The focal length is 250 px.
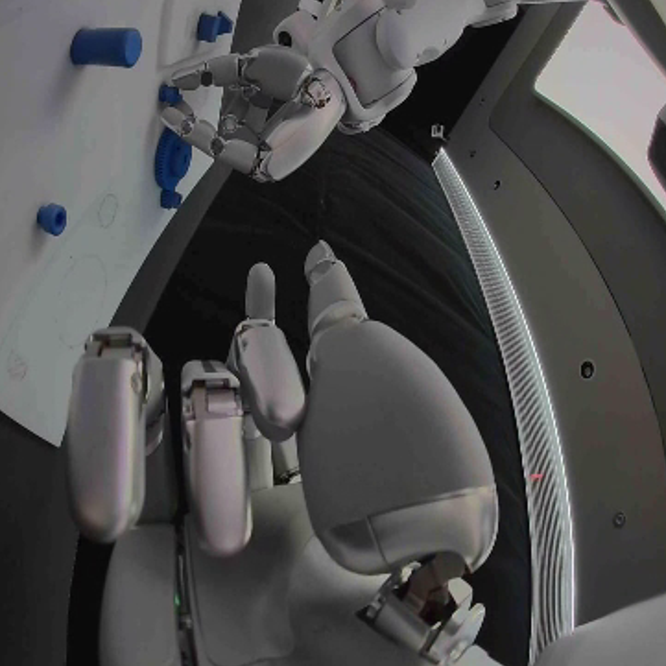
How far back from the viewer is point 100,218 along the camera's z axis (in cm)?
12.9

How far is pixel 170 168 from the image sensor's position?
200mm

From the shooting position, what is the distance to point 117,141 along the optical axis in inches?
4.62

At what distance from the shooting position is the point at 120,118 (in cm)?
11.1

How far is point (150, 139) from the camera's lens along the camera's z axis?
6.27 inches

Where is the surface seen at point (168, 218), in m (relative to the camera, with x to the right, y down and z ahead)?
(-0.205, -0.118, 0.257)

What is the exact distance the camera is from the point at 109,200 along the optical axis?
134 millimetres

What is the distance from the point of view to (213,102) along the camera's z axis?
0.833ft

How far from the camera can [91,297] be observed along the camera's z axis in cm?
14.4

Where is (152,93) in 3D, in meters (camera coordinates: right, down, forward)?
(-0.145, -0.161, 0.133)

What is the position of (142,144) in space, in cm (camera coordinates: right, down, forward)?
(-16.2, -13.3, 15.1)

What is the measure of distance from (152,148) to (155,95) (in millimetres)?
42

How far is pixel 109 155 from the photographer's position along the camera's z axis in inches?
4.55
